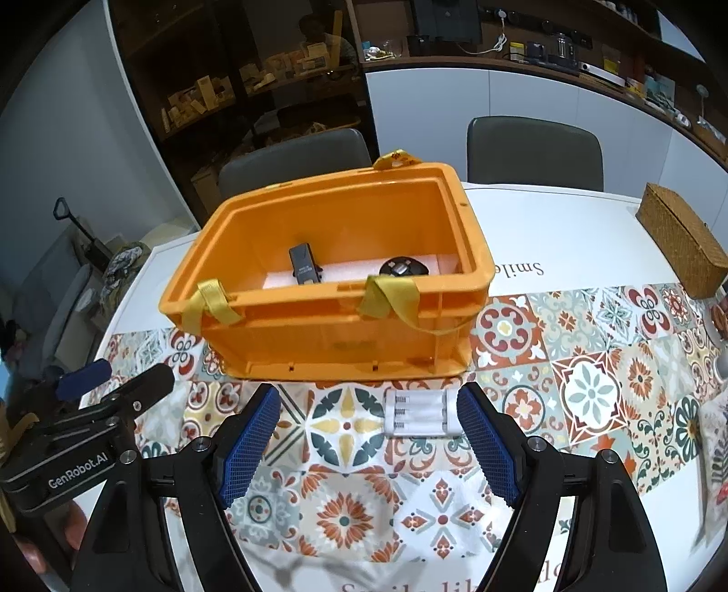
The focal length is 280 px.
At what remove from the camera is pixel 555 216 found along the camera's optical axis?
0.416 meters

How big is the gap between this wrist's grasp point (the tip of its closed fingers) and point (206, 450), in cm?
7.9

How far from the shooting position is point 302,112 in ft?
3.303

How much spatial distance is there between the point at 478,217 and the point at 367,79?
58.5cm

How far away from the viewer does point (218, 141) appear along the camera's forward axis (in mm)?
1045

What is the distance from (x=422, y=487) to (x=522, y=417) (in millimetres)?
122

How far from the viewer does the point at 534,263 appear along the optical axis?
35.7 cm

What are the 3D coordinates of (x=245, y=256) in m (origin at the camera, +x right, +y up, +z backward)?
(-0.168, 0.078, -0.351)

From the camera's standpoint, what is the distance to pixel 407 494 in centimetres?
22.0

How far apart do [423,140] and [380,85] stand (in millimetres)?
237

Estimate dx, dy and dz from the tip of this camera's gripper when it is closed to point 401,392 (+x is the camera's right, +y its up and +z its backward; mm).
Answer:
(32, -42, -144)

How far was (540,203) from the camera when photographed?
443 millimetres

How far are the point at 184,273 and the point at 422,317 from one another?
238 millimetres

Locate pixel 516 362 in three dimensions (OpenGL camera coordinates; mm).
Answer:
(165, -54, -278)

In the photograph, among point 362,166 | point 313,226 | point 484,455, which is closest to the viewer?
point 484,455

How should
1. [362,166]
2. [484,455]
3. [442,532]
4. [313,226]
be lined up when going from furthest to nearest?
[362,166]
[313,226]
[442,532]
[484,455]

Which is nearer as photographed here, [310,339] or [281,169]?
[310,339]

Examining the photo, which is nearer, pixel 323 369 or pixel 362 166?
pixel 323 369

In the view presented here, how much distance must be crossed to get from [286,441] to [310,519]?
0.088 meters

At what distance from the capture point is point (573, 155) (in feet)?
1.436

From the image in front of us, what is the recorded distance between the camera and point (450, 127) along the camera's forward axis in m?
0.743

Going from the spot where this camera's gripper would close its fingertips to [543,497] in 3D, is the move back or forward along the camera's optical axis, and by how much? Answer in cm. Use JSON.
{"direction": "back", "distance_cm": 7.9}

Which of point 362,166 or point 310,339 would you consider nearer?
point 310,339

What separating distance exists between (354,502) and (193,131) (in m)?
1.439

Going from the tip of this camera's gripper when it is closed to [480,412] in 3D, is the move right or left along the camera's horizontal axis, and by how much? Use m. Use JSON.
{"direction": "right", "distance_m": 0.039}

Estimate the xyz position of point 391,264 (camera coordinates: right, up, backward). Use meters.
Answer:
(0.028, 0.061, -0.341)

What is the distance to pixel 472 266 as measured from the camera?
0.188 metres
